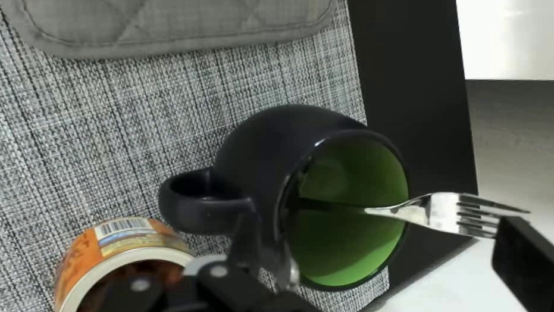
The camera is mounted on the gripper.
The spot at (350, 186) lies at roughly 0.252m from the camera.
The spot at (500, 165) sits 0.587m from the camera.
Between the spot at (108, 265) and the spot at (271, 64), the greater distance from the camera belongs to the spot at (271, 64).
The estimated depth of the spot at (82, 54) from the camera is 0.248m.
